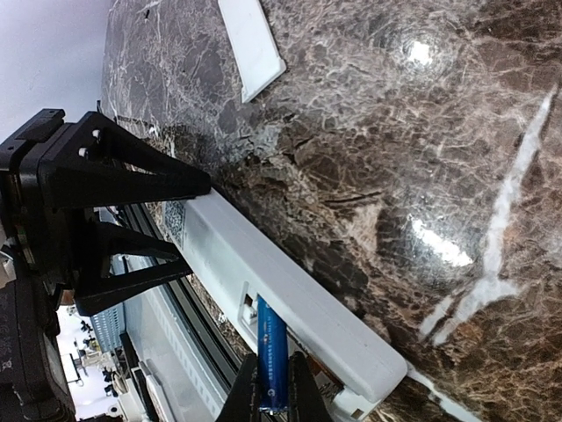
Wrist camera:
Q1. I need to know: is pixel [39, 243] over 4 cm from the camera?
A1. yes

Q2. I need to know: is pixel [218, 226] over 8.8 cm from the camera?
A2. yes

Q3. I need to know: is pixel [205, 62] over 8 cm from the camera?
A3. yes

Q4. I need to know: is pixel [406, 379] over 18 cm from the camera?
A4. no

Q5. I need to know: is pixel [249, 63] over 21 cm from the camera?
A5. no

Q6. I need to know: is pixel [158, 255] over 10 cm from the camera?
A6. yes

